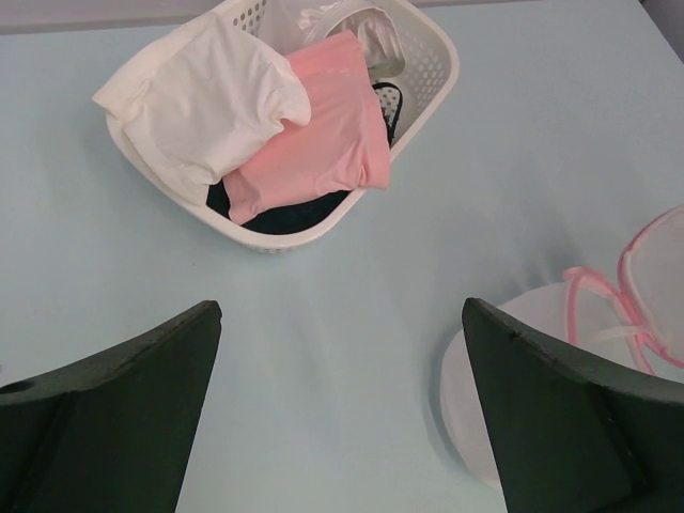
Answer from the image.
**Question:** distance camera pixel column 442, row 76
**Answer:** The distance between the lens and pixel column 442, row 76 is 46.9 centimetres.

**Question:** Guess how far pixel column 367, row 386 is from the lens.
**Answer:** From the viewpoint of this photo, pixel column 367, row 386 is 40.0 centimetres away.

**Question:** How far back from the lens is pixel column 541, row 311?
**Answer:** In this image, the depth of pixel column 541, row 311 is roughly 46.6 centimetres.

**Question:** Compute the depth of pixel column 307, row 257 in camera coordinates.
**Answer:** Looking through the camera, pixel column 307, row 257 is about 43.6 centimetres away.

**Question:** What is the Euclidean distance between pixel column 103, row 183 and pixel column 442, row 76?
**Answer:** A string stretched from pixel column 103, row 183 to pixel column 442, row 76 would measure 38.3 centimetres.

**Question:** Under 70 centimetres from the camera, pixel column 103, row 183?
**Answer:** Yes

